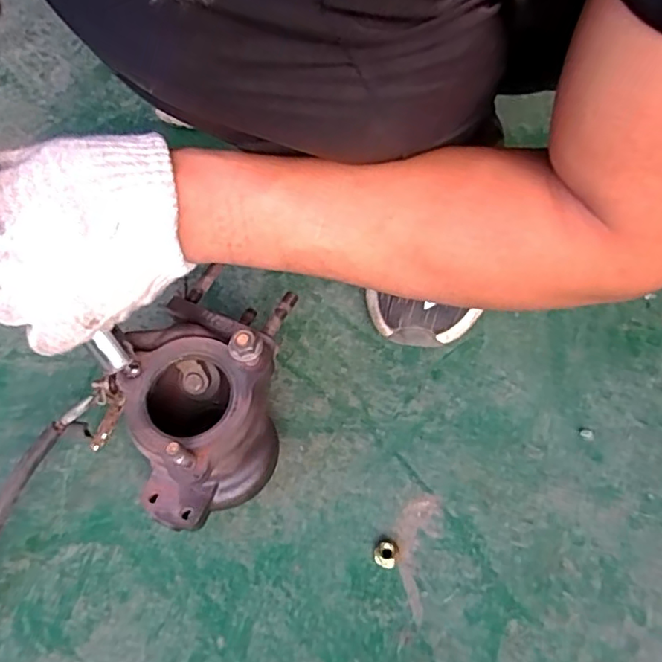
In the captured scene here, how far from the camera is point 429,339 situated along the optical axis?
464 mm

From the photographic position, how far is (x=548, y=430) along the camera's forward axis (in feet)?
1.44

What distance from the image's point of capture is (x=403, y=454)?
17.01 inches

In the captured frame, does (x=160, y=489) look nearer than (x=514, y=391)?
Yes

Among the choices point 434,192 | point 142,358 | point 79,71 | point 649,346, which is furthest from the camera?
point 79,71

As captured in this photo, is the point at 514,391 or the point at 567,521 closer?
the point at 567,521

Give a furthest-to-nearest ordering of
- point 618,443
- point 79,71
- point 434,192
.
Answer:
point 79,71 → point 618,443 → point 434,192

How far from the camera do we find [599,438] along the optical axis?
0.43 m

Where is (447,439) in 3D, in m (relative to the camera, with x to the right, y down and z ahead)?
(0.089, 0.083, 0.438)

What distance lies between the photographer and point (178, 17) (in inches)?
6.33

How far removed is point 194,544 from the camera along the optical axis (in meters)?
0.40

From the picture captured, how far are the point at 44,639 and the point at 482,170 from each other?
0.39 meters

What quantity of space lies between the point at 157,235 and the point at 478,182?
17.0 centimetres

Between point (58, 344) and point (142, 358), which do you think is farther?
point (142, 358)

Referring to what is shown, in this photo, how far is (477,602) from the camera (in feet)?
1.22

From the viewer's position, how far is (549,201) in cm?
27.3

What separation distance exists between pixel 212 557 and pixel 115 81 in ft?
2.02

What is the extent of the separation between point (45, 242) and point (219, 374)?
150 mm

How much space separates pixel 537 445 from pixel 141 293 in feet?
1.00

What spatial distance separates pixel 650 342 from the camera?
48.3 cm

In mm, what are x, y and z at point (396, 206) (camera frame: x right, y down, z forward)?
(33, -64, 293)

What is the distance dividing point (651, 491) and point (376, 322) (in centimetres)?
23.9

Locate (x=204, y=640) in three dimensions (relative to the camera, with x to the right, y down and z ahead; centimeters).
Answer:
(-8.0, 19.6, 36.2)
